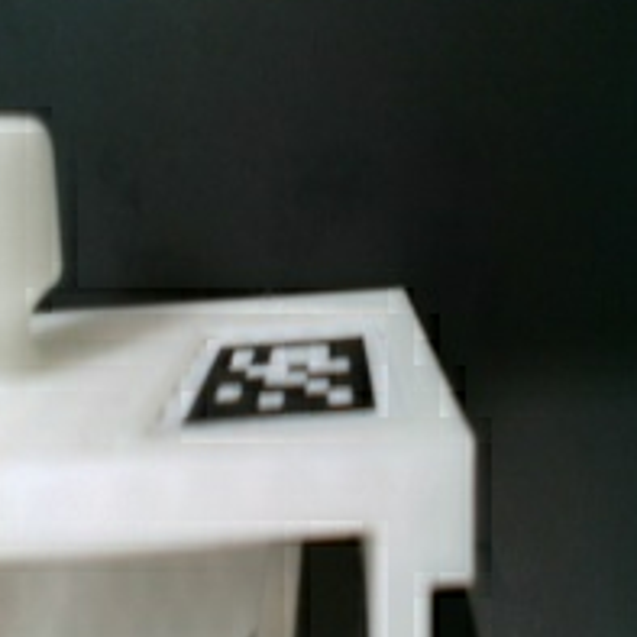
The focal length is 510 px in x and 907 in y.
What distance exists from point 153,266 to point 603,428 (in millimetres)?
84

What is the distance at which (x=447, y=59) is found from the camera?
8.6 centimetres

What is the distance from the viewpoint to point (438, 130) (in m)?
0.09

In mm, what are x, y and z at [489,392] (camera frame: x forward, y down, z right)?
(93, 8, 31)

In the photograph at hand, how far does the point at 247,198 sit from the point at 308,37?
0.02 m

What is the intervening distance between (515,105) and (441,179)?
1.4 cm

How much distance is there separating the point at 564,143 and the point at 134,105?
74 millimetres

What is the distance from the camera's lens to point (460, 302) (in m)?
0.09

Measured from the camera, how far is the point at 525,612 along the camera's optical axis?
0.321 ft

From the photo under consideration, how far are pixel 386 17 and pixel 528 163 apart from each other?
0.093 feet

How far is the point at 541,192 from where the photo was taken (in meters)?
0.09

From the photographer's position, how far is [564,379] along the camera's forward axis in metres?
0.09

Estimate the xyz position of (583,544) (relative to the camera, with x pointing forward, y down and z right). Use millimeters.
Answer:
(95, 24, 50)

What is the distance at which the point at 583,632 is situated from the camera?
98 millimetres

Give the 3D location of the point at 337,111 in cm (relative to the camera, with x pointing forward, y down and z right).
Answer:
(8.8, -2.0, 0.3)

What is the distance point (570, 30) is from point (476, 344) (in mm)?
33

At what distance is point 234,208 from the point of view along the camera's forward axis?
9.1cm

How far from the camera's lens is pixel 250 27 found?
8.7 centimetres
